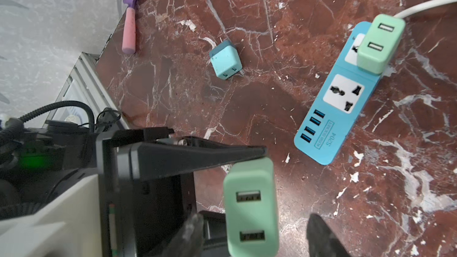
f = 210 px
(1) In a top-to-bottom list of what's in the photo, would the teal plug be placed after the blue power strip?
Solution: no
(2) A lid slides in horizontally and hides the teal plug only after hiding the blue power strip. From which side of the image does it enter: right or left?
Solution: right
(3) If the image is rotated 180 degrees, which side of the blue power strip does the teal plug end up on: right or left?
Solution: right
